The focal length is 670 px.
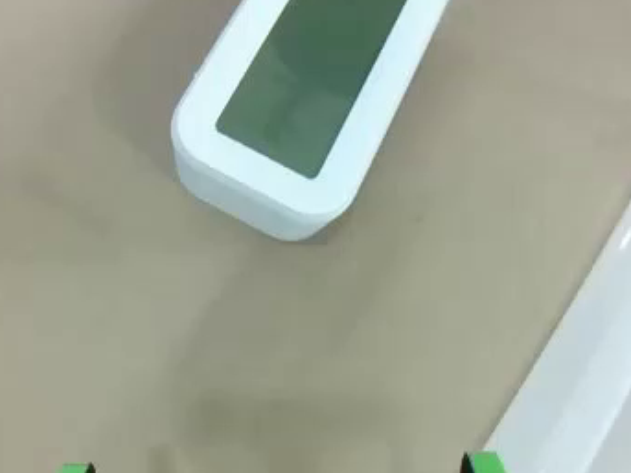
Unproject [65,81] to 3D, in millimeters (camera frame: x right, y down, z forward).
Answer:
(-106, -68, 270)

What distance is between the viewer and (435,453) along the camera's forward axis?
270 millimetres

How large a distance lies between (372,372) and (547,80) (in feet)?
0.568

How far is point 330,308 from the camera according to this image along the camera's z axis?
27.4 centimetres

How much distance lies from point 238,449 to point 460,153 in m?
0.163

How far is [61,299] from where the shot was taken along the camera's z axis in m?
0.251

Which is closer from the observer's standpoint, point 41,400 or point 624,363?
point 624,363

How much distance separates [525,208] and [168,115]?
0.166m

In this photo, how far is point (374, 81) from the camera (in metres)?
0.249

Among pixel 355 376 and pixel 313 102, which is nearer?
pixel 313 102

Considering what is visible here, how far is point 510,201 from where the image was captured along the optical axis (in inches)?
11.91

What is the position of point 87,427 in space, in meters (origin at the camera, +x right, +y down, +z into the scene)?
(-0.088, 0.074, 0.243)

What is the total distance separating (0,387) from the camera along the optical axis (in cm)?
23.8

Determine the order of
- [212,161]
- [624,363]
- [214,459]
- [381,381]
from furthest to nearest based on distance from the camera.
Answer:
[381,381], [214,459], [212,161], [624,363]

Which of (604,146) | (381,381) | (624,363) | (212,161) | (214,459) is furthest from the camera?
(604,146)

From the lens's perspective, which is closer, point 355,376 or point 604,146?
point 355,376

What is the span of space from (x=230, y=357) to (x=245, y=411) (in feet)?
0.072

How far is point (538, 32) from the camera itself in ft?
1.078

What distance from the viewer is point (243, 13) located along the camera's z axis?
0.244 metres

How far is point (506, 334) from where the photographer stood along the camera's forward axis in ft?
0.946

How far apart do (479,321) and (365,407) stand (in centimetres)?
6.4

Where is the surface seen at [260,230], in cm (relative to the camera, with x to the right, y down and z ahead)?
(-2.2, -0.2, 27.4)

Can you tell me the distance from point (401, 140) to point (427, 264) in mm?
56
